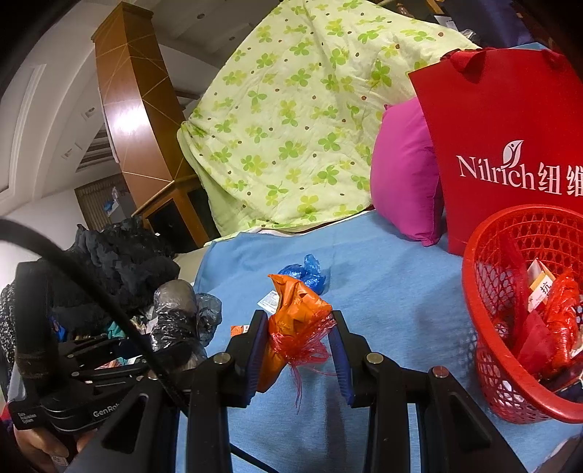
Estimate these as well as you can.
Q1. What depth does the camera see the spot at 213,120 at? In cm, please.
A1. about 100.9 cm

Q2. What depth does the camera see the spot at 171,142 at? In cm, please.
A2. about 100.9 cm

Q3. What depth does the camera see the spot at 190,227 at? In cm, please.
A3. about 110.4 cm

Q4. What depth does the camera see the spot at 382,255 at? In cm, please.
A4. about 45.2 cm

